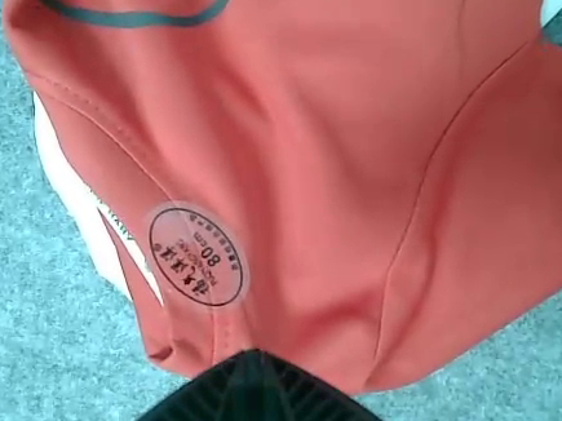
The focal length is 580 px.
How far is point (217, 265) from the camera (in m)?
0.174
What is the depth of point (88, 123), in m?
0.170
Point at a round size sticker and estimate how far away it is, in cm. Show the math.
Pixel: (197, 256)
Endpoints: (158, 213), (235, 298)
Apparent size = √((235 - 158)² + (298 - 213)²) = 115 px
Physical size ≈ 3.4 cm
Depth = focal length · physical size / apparent size = 580 · 3.4 / 115 = 17.1 cm
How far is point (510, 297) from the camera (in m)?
0.205
